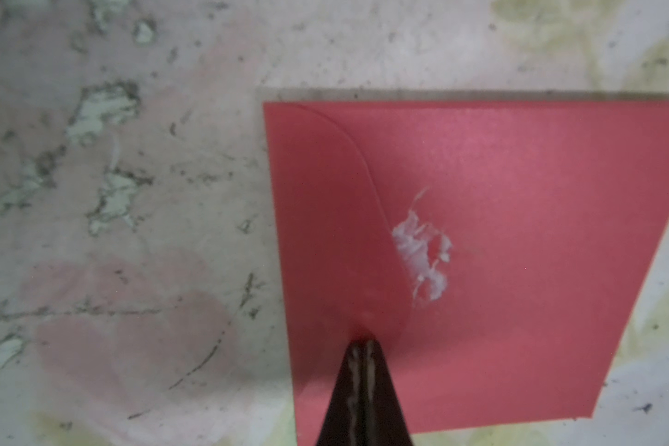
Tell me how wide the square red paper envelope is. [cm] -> 10.8 cm.
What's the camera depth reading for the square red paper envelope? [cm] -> 8.4 cm.
